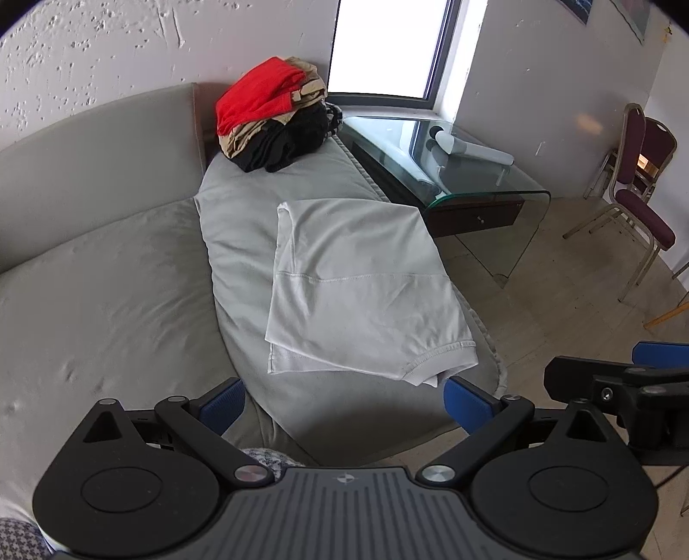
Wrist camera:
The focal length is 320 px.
- Which of these is closer to the viewer: the point at (469,256) or the wide sofa seat at pixel (107,301)?
= wide sofa seat at pixel (107,301)
- Okay, the folded light grey shirt at pixel (361,288) versus the grey sofa chaise at pixel (241,241): which one's closer to the camera?
= folded light grey shirt
- Which one is closer to the lens, the point at (563,84) or the point at (178,229), in this image?
= point at (178,229)
- The point at (570,107) — depth? Use mm. Roughly is fine.
= 1163
- What's farther from the viewpoint: the point at (497,434) or the point at (593,331)?
= point at (593,331)
- Next, the distance between the folded light grey shirt at pixel (361,288) and the grey sofa chaise at pixel (241,241). Use mm. Roughly is fine.
= 212
